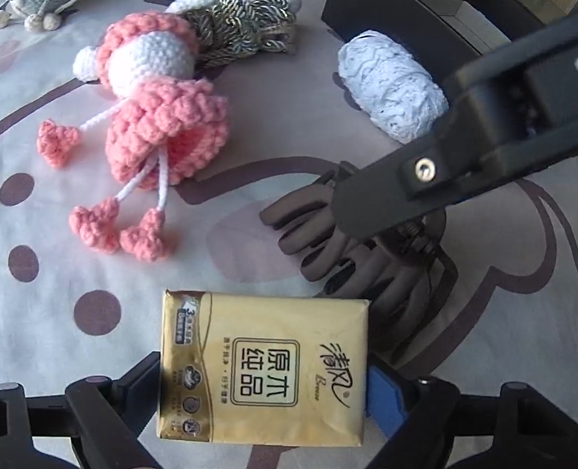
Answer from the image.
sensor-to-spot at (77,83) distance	212 millimetres.
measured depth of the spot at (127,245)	157 millimetres.
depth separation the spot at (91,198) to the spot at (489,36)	179 millimetres.
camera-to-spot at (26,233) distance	163 millimetres.
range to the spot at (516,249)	231 millimetres.
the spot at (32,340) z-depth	143 millimetres.
